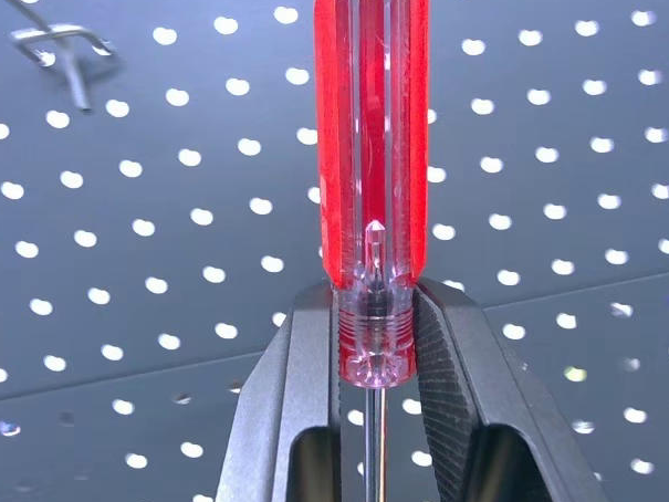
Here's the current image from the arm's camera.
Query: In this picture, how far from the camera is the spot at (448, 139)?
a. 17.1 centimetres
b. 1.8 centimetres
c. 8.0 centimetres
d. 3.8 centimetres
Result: a
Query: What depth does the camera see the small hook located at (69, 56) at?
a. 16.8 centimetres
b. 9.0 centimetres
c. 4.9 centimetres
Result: a
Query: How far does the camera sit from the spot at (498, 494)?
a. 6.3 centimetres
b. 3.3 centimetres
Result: a
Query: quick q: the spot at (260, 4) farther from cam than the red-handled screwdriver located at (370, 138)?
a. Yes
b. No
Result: a
